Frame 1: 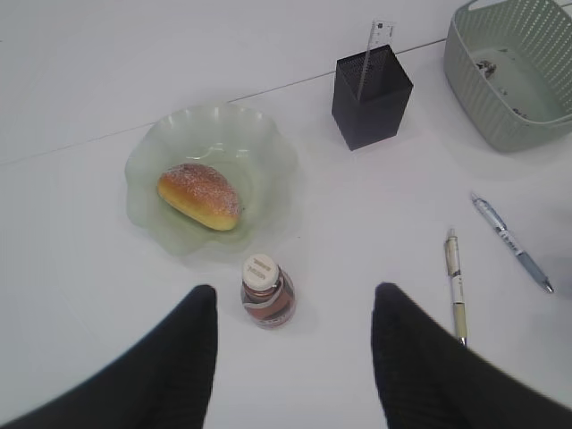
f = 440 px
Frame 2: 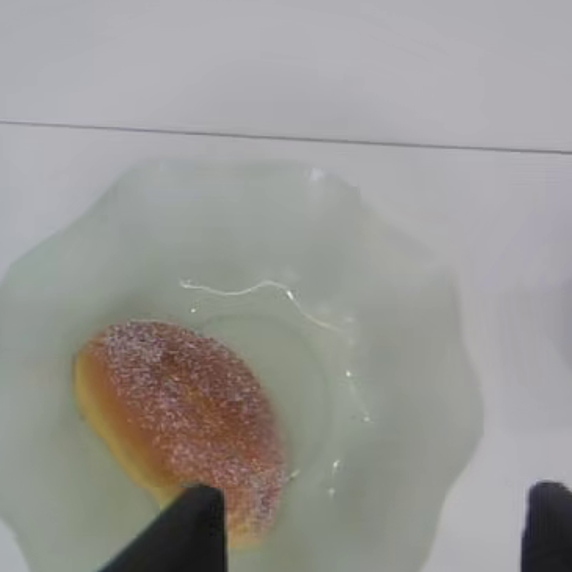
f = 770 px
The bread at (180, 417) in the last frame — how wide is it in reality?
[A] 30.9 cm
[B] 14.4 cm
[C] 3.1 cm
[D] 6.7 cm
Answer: D
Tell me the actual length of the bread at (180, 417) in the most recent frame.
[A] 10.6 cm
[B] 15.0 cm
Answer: A
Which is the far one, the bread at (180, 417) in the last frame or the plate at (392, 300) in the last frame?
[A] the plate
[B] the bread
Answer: A
